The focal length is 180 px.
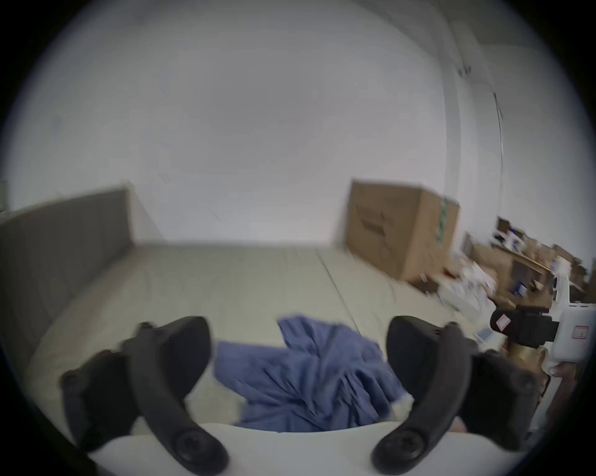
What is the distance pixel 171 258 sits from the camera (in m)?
0.833

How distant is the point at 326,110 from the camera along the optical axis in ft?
3.257

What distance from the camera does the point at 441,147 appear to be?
4.457ft

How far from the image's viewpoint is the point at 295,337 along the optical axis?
1.489ft

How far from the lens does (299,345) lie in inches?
16.65

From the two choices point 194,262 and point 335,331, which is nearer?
point 335,331

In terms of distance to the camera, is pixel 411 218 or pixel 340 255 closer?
pixel 411 218

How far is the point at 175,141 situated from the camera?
2.615 ft

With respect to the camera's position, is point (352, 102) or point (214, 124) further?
point (352, 102)

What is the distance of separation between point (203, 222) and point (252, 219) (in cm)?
31.6

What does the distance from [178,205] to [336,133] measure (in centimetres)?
114.1

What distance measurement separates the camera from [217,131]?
861 millimetres

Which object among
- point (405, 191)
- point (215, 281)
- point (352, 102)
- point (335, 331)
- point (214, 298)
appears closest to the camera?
point (335, 331)

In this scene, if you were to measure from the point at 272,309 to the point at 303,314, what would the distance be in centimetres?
10.8

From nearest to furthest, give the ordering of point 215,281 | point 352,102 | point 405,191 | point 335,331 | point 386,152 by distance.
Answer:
point 335,331 → point 215,281 → point 405,191 → point 352,102 → point 386,152

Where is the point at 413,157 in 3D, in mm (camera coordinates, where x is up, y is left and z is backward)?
(749, -1059, -1288)

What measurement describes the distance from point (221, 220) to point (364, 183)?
3.282 ft

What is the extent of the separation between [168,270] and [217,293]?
35.0 cm

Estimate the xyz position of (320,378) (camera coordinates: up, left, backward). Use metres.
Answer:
(-0.313, -0.050, -0.312)

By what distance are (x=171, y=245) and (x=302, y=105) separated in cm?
125.8

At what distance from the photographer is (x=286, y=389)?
0.279 m

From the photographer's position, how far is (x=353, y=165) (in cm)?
116.1

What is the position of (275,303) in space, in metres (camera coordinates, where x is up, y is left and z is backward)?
(-0.236, 0.085, -0.616)
